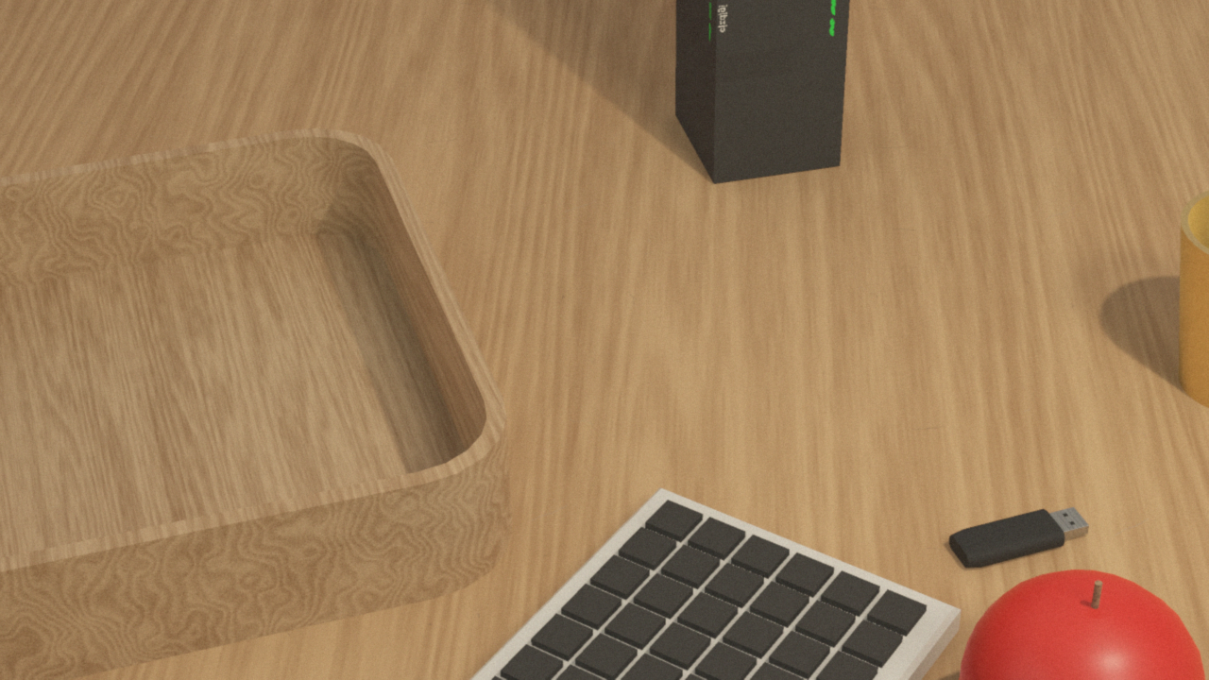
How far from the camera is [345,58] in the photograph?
1.16 metres

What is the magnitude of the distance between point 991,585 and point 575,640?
16.4cm

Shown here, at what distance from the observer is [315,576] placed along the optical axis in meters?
0.79

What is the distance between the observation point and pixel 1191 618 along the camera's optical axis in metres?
0.80

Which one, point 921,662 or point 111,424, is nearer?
point 921,662

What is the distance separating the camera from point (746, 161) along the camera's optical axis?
41.16 inches

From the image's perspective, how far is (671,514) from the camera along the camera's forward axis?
2.694 ft

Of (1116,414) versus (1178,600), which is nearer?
(1178,600)

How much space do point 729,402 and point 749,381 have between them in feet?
0.06

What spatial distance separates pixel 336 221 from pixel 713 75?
191mm

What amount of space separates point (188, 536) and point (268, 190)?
0.27 metres

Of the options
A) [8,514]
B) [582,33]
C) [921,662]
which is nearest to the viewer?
[921,662]

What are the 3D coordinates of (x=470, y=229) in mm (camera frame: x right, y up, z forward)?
(-63, 52, 1018)

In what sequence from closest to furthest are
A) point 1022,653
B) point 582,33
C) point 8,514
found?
point 1022,653 → point 8,514 → point 582,33

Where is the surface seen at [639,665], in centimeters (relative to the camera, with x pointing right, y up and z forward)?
(1.2, -11.5, 75.5)

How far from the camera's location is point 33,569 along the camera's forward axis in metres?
0.74

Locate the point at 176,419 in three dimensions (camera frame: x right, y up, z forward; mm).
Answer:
(-179, -33, 896)

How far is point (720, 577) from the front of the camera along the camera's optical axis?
792 millimetres

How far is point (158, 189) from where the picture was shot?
97.4 cm

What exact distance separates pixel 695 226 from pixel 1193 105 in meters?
0.28

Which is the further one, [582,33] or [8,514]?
[582,33]

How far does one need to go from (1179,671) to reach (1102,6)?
1.962ft

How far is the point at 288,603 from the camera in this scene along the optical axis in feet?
2.59
